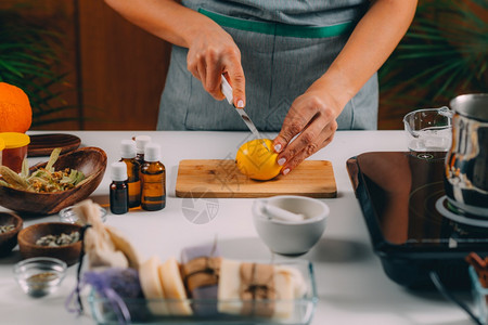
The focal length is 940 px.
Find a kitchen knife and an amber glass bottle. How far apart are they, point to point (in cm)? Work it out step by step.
Kitchen knife: at (241, 111), depth: about 160.0 cm
Amber glass bottle: at (153, 179), depth: about 144.6 cm
Difference across the image: about 17.6 cm
Depth difference = 160.0 - 144.6 = 15.4 cm
Straight-line distance = sqrt(difference across the image^2 + depth difference^2) = sqrt(17.6^2 + 15.4^2) = 23.4 cm
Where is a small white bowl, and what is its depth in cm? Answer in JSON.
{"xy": [289, 226], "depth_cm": 127.2}
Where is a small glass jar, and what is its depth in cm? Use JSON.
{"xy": [39, 275], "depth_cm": 123.8}
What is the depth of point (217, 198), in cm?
151.9
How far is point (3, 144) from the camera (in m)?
1.493
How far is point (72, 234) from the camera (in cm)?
130.3
